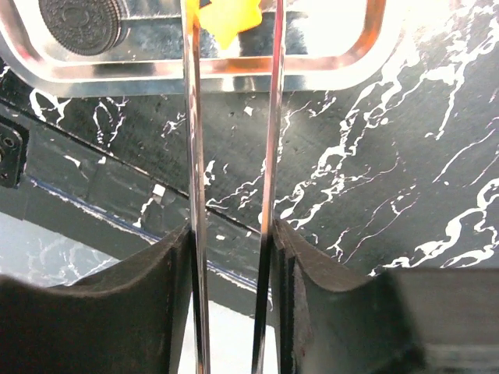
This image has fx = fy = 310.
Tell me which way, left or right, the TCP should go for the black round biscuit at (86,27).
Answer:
It's left for the black round biscuit at (86,27).
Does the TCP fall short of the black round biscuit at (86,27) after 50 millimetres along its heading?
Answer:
Yep.
